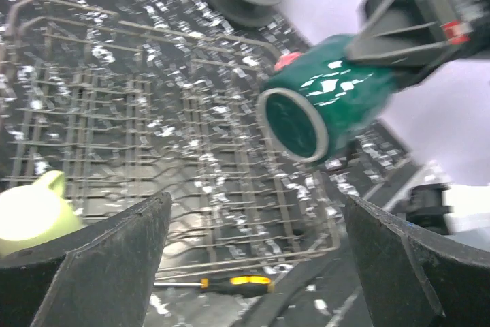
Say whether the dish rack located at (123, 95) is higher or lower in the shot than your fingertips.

The dish rack located at (123, 95) is higher in the shot.

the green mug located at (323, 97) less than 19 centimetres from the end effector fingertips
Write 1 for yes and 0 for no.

1

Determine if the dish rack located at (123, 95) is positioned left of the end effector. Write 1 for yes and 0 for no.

1

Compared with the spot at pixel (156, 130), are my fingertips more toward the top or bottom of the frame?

The fingertips are nearer the bottom of the frame than the spot at pixel (156, 130).

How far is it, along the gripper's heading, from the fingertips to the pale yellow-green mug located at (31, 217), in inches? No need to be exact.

That'd be 2 inches.

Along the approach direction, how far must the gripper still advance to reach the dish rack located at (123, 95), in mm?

Roughly 333 millimetres ahead of the tips.

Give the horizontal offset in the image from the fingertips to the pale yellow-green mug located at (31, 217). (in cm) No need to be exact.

I'd say 22 centimetres to the left.

